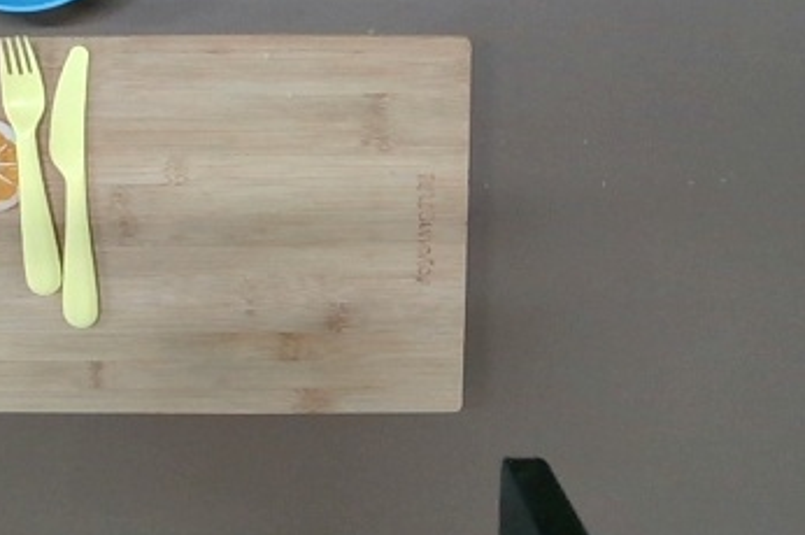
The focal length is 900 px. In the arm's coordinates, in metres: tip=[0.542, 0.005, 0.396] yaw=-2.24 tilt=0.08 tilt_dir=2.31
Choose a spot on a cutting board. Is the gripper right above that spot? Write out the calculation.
Cutting board: at (278, 180)
Going straight down, the gripper lands at: (284, 136)
Gap right in the picture ~ -0.005 m
Gap up in the picture ~ -0.028 m
Picture right, in the arm's axes = (cos(yaw), sin(yaw)) = (cos(-2.24), sin(-2.24)) = (-0.620, -0.784)
Picture up, in the arm's axes = (-sin(yaw), cos(yaw)) = (0.784, -0.620)
Move = gap right * picture right + gap up * picture up = -0.005 * (-0.620, -0.784) + (-0.028) * (0.784, -0.620) = (-0.019, 0.021) m
Target = tip + move = (0.542, 0.005) + (-0.019, 0.021) = (0.523, 0.026) m
Length of the move = sqrt((-0.019)**2 + 0.021**2) = 0.028 m
Lined up (within 0.02 m)? 0.028 >= 0.02, so no
